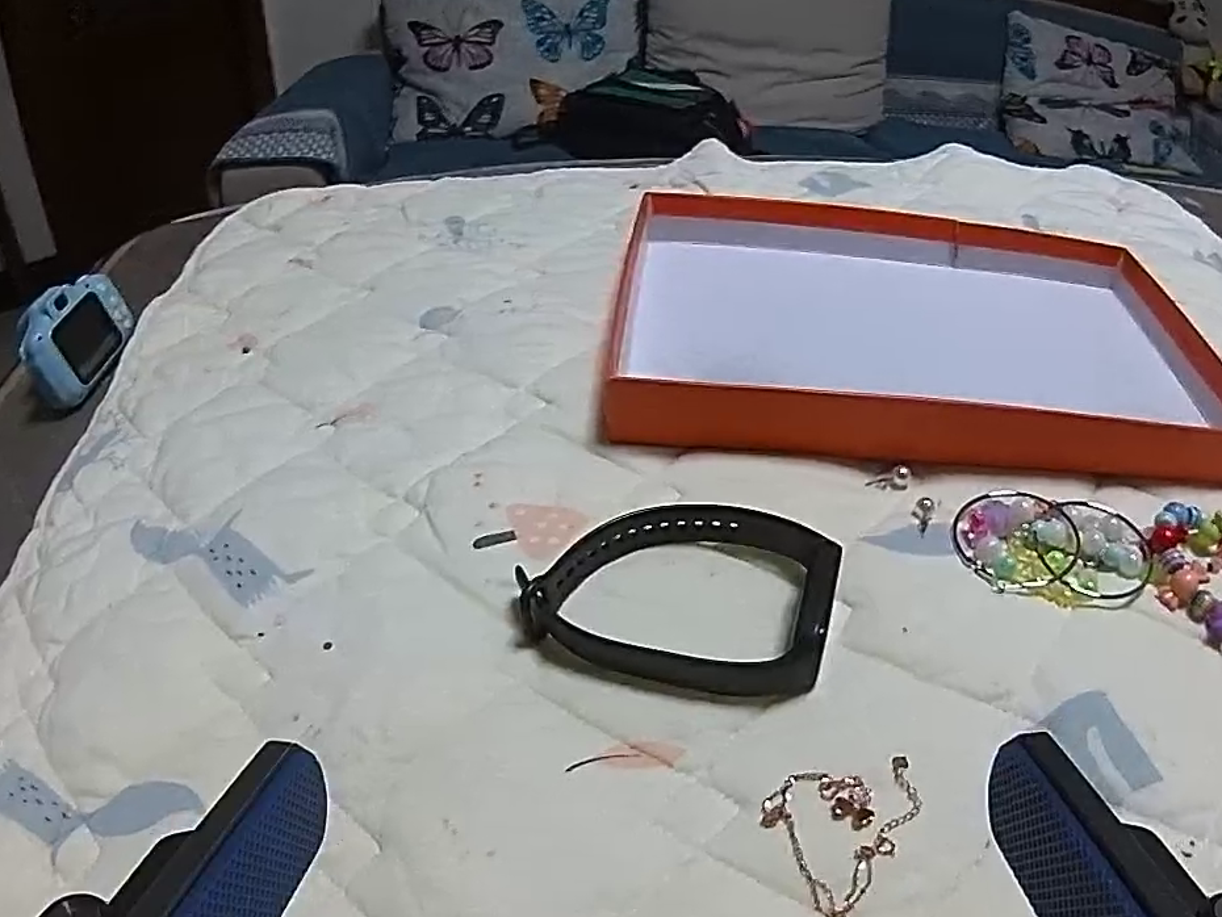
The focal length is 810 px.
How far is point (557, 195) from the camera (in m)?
0.513
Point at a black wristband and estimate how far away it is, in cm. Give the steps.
Location: (657, 526)
Endpoints: (548, 568), (830, 620)
Size in pixels = sqrt((830 - 548)^2 + (620 - 568)^2) = 287 px
Actual size ≈ 9.0 cm
Distance from the camera = focal length * actual size / size in pixels = 810 * 9.0 / 287 = 25.4 cm
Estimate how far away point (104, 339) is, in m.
0.380
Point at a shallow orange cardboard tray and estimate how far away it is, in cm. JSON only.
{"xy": [768, 325], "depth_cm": 38.1}
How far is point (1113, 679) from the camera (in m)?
0.229
